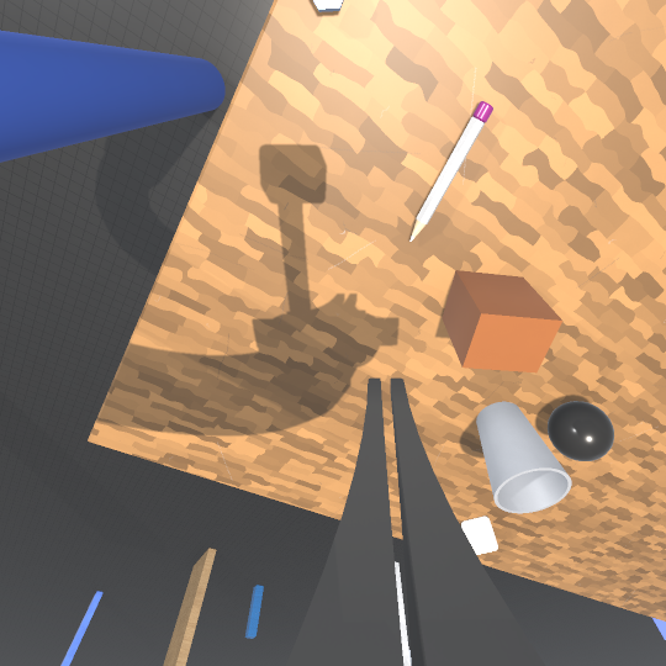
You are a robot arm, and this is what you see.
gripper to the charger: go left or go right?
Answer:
Right.
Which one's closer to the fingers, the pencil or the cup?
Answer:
The pencil.
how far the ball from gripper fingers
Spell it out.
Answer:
Twenty-seven centimetres.
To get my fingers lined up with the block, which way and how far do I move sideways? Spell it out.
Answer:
Right eight centimetres.
